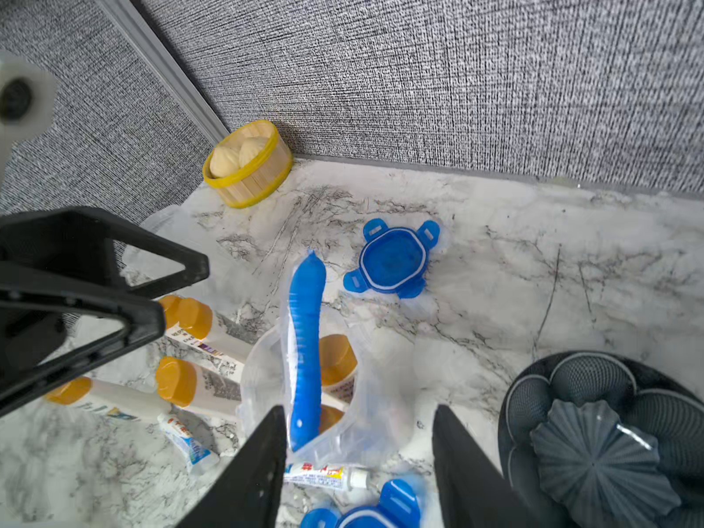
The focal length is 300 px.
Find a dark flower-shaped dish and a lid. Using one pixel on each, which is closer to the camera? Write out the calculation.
Dark flower-shaped dish: pixel (618, 452), depth ≈ 19.5 cm
Lid: pixel (175, 376), depth ≈ 23.5 cm
Comparison: 19.5 < 23.5
Closer: dark flower-shaped dish
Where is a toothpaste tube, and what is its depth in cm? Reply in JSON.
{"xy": [202, 459], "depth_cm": 31.0}
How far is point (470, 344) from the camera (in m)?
0.284
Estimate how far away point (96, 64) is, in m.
0.562
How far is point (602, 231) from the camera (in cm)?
29.6
